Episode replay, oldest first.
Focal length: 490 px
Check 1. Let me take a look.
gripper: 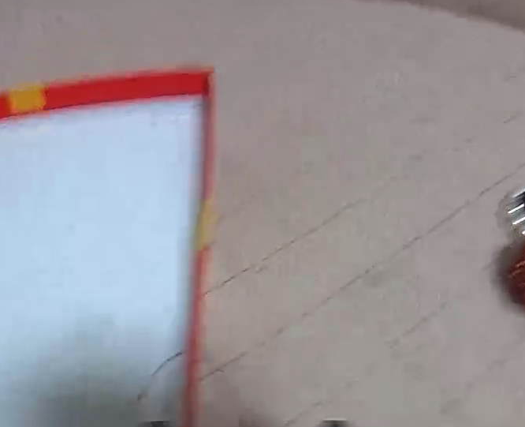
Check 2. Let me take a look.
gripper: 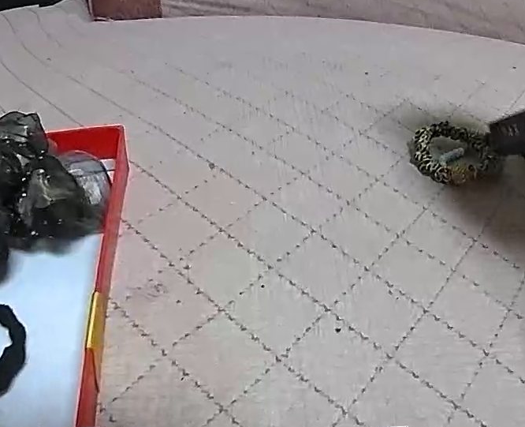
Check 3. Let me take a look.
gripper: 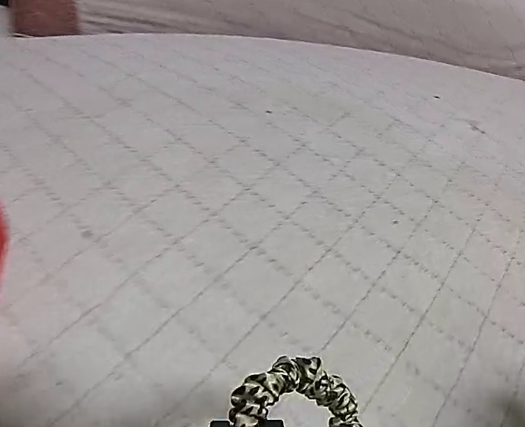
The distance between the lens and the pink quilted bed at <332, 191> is 331 millimeters.
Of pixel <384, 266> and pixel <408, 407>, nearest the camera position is pixel <408, 407>.
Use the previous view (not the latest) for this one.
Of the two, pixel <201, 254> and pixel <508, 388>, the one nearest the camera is pixel <508, 388>.
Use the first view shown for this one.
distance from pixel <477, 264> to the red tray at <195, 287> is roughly 157 millimeters
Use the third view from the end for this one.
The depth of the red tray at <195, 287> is 223 millimeters.
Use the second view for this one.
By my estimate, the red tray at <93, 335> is 159 millimeters from the camera.
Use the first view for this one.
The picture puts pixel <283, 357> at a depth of 207 millimeters.
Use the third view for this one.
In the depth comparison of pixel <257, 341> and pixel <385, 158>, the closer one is pixel <257, 341>.
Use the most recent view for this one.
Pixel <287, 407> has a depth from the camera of 210 millimeters.
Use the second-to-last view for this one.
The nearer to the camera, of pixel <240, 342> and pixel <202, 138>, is pixel <240, 342>.
